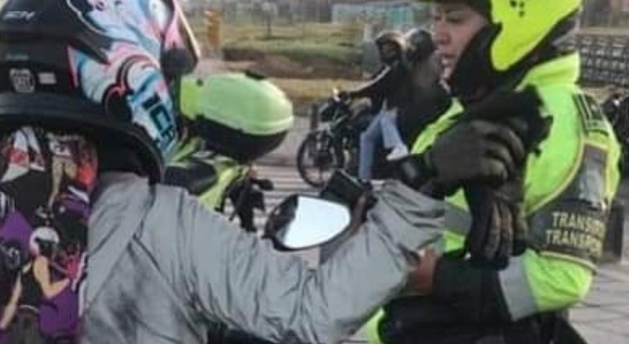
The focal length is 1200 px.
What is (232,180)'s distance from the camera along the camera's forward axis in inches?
193

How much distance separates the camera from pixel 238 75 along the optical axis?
5.05 m

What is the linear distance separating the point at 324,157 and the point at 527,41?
417 inches

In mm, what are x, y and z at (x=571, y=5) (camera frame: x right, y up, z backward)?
(539, 350, -2540)

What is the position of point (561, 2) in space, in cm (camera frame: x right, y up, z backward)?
(51, 35, -250)

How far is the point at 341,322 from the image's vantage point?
1690 mm

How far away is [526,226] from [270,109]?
2.64m

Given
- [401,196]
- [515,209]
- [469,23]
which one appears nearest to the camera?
[401,196]

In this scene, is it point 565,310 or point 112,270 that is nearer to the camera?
point 112,270

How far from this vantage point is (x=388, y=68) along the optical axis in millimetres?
11103

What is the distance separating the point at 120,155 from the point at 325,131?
1125 centimetres

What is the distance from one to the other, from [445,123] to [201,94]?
7.64 feet

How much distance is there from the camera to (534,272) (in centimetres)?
236

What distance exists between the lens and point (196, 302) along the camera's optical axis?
70.9 inches

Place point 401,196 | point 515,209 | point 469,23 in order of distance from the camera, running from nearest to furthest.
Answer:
point 401,196
point 515,209
point 469,23

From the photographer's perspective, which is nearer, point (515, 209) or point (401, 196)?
point (401, 196)

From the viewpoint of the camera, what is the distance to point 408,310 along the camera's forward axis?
249 centimetres

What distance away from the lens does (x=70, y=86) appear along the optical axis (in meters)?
1.79

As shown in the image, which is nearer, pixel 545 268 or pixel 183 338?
pixel 183 338

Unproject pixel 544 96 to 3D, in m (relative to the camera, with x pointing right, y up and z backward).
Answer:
(0.46, 0.15, -2.43)

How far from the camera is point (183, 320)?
182cm

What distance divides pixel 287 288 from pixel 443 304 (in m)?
0.75

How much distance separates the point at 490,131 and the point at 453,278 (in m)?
0.47
